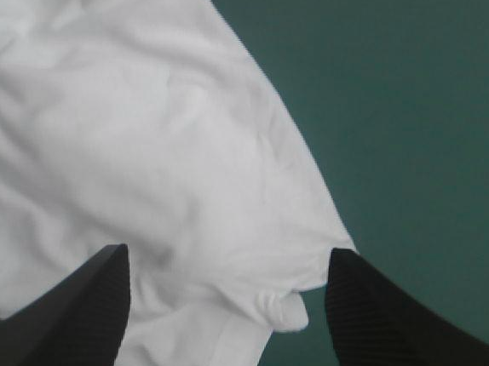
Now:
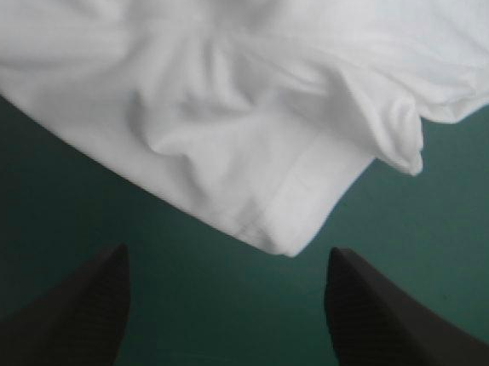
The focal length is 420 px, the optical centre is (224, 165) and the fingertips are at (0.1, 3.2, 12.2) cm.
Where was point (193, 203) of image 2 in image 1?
out of view
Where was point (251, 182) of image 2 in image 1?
[191, 355]
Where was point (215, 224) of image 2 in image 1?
out of view
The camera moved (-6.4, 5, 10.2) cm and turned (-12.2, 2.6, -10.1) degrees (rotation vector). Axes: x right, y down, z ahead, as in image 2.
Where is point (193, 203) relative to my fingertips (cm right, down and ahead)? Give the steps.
Same point in image 1: out of view, so can't triangulate
Estimated depth ≈ 19.4 cm
Right of the camera = (x - centre x) * depth / focal length = (193 - 224) * 19.4 / 420 = -1.4 cm
Down from the camera = (y - centre y) * depth / focal length = (203 - 165) * 19.4 / 420 = 1.8 cm
From the fingertips = (right, down, depth) - fingertips = (-1.4, 1.8, 19.4) - (0.1, 3.2, 12.2) = (-1.5, -1.4, 7.2) cm
Between the fingers? no
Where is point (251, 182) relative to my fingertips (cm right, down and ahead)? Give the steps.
Same point in image 1: (191, 355)
Lens distortion: small
With the camera's turn undone = (191, 355) rotated by (12.2, -2.6, 10.1) degrees = (151, 247)
Parallax in x = 151 - 251 = -100 px
Pixels from centre = 151 - 224 = -73 px
Depth = (focal length * move right - pixels from centre * move ahead) / parallax = (420 * (-6.4) - (-73) * 10.2) / (-100) = (-2688 - (-744.6)) / (-100) = -1943.4 / (-100) = 19.4 cm
Right of the camera = (x - centre x) * depth / focal length = (251 - 224) * 19.4 / 420 = 1.2 cm
Down from the camera = (y - centre y) * depth / focal length = (182 - 165) * 19.4 / 420 = 0.8 cm
From the fingertips = (right, down, depth) - fingertips = (1.2, 0.8, 19.4) - (0.1, 3.2, 12.2) = (1.1, -2.4, 7.2) cm
Between the fingers? no
